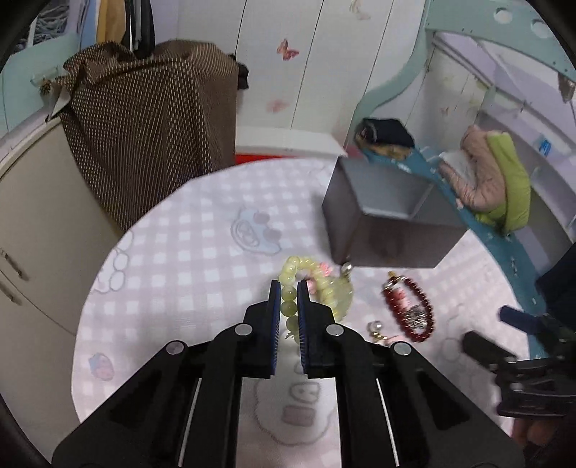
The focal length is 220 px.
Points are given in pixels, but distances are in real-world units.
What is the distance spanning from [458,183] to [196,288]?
1.45 meters

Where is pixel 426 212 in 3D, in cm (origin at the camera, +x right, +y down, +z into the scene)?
(18.5, -2.5, 25.3)

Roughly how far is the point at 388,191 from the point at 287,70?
1127mm

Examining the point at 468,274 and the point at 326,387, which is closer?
the point at 326,387

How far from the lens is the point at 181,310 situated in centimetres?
15.0

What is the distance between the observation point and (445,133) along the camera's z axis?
1309mm

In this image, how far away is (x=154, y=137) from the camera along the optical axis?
1.513 ft

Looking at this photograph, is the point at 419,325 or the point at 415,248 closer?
the point at 419,325

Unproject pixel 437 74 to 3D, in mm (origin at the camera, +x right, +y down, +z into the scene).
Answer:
(1028, -1086, 961)

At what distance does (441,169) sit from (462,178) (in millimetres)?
172

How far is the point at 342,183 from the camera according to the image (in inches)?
7.90

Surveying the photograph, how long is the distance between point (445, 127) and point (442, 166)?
47.9 cm

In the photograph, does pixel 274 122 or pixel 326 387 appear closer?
pixel 326 387

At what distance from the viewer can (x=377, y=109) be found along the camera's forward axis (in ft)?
3.91

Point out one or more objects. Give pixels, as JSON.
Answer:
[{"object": "pale green bead bracelet", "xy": [320, 284]}]

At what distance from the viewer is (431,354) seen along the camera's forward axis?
5.89 inches

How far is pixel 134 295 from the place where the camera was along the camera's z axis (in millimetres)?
146

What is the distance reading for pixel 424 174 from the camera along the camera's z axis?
3.658 feet
